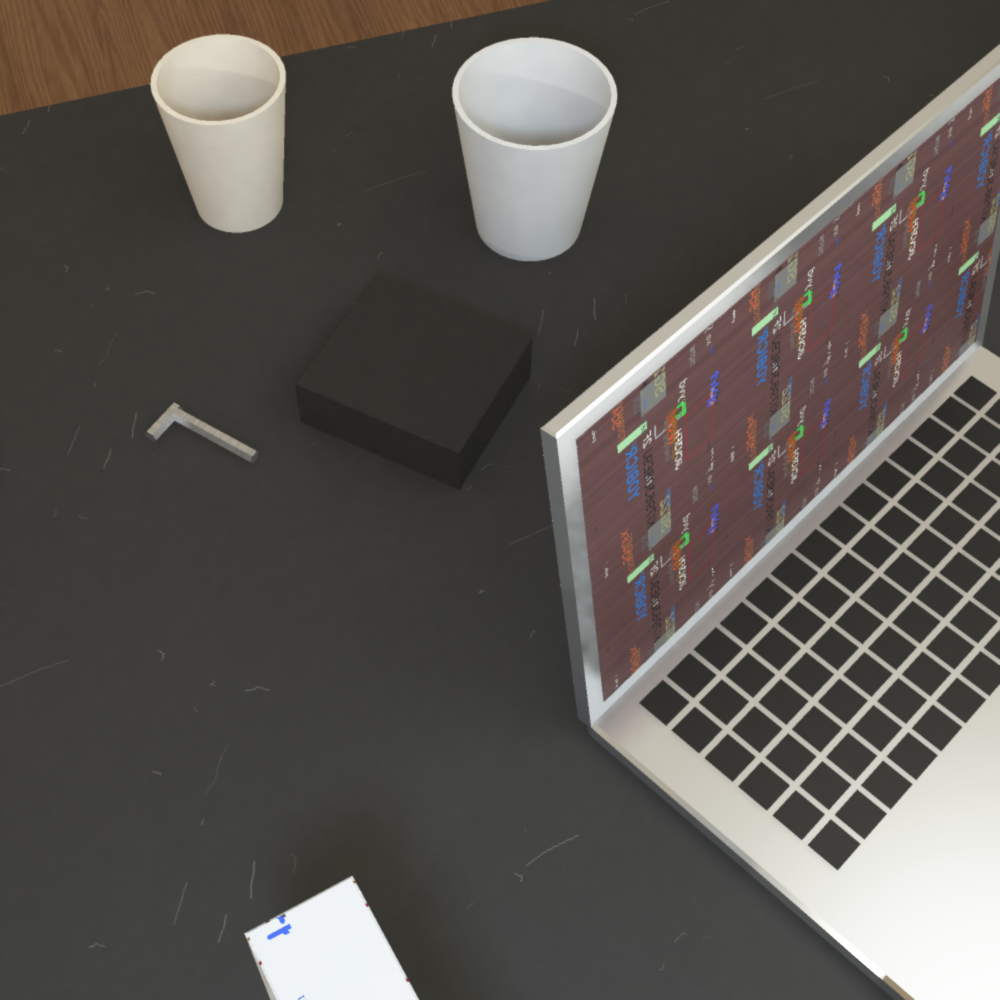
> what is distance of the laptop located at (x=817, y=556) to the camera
about 72 cm
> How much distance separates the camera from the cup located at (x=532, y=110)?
about 83 cm
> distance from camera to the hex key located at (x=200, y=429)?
about 76 cm
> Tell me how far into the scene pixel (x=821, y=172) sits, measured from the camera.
about 88 cm
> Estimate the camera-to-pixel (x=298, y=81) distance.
about 92 cm
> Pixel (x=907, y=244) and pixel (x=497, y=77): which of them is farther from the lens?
pixel (x=497, y=77)
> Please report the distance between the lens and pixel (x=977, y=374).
about 78 cm
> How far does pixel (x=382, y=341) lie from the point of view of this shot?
about 76 cm
